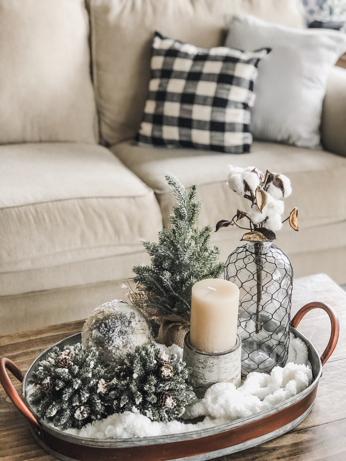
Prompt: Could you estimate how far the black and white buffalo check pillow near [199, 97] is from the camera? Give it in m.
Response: 2.20

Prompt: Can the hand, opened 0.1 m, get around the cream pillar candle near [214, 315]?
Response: yep

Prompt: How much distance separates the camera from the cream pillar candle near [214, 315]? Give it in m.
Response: 1.10

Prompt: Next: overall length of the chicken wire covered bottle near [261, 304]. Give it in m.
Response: 0.24

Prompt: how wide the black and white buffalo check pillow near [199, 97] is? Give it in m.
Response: 0.47

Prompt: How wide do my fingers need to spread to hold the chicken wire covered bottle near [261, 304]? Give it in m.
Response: 0.09

